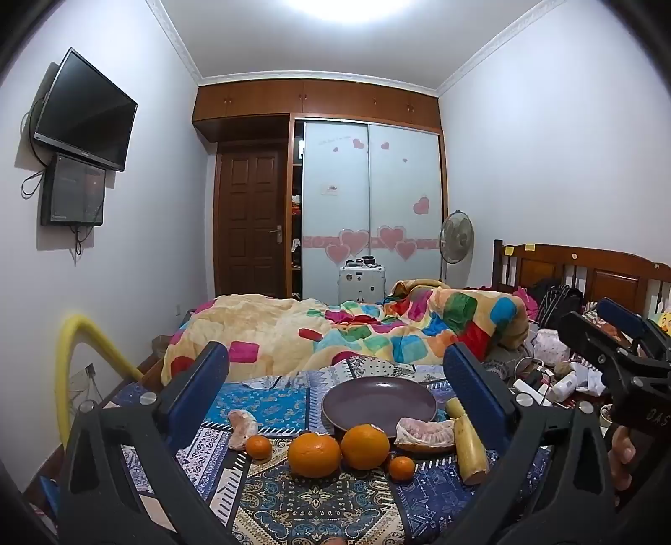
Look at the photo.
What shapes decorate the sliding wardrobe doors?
They are decorated with pink hearts.
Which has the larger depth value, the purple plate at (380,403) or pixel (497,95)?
Pixel (497,95)
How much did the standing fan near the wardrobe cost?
Can't tell from the photo.
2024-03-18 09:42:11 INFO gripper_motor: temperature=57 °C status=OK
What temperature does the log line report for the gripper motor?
57 °C
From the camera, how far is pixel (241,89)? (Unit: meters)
Around 1.96 m
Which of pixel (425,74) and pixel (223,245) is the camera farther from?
Pixel (223,245)
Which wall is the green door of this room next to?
The door isn't green; it is dark brown, and it is next to the left wall.
